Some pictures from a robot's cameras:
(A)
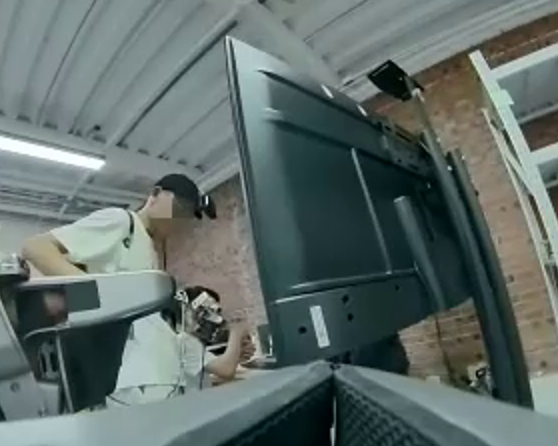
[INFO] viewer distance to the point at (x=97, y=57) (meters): 1.86
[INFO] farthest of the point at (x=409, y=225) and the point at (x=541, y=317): point at (x=541, y=317)
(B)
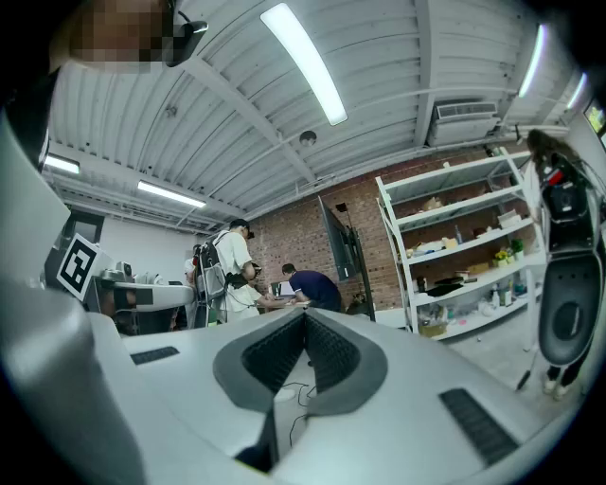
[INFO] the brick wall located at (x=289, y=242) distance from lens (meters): 2.69
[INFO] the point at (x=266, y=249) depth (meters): 2.93
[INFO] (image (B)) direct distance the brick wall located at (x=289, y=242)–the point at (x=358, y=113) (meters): 2.33
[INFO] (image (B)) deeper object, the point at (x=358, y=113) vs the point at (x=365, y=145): point at (x=365, y=145)
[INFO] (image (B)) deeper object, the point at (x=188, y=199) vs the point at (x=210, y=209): point at (x=210, y=209)
